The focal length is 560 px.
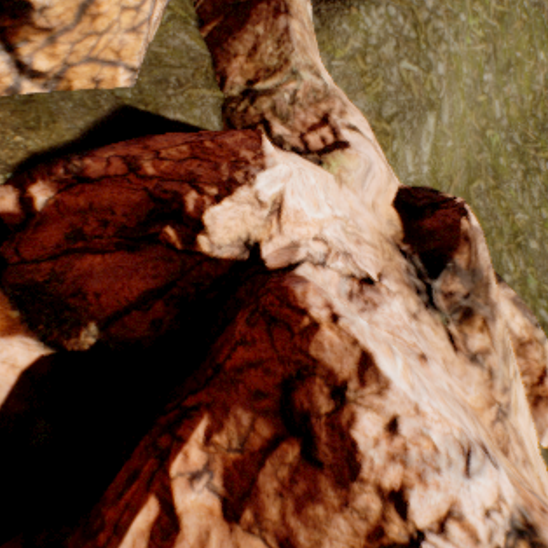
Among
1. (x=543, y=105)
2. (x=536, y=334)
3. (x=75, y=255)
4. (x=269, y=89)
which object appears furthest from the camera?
(x=543, y=105)

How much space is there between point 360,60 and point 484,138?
9.76 m

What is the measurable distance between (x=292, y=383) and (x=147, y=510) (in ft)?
10.8

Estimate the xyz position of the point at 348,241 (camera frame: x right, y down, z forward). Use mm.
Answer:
(2357, -1066, 17092)

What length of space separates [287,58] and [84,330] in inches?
486

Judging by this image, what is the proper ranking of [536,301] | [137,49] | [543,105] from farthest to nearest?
[543,105]
[536,301]
[137,49]

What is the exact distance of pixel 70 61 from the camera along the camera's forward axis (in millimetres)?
15488

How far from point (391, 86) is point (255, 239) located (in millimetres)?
12742

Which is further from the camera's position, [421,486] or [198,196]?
[198,196]

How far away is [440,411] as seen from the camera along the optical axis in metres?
11.7

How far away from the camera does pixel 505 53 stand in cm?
3057

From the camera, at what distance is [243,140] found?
15.4 meters

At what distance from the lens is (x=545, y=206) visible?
30957 millimetres

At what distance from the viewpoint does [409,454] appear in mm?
10767

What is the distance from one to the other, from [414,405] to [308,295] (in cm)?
295

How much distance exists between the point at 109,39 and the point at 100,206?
5.09 m

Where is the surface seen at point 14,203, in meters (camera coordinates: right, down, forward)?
(-6.15, -1.78, 13.98)

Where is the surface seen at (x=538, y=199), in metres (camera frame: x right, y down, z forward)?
(15.40, -4.37, 30.78)

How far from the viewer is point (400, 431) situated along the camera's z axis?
1070 centimetres

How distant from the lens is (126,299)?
41.3 ft

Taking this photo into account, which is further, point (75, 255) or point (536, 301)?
point (536, 301)

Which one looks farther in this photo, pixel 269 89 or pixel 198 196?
pixel 269 89

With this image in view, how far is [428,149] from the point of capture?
24214 millimetres
